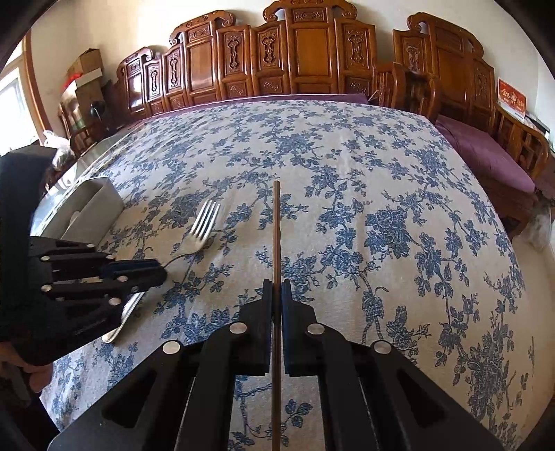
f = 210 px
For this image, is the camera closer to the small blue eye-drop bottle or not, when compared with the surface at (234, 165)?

Not in frame.

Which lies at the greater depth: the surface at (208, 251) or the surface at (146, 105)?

The surface at (146, 105).

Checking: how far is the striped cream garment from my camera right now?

Not in the image.

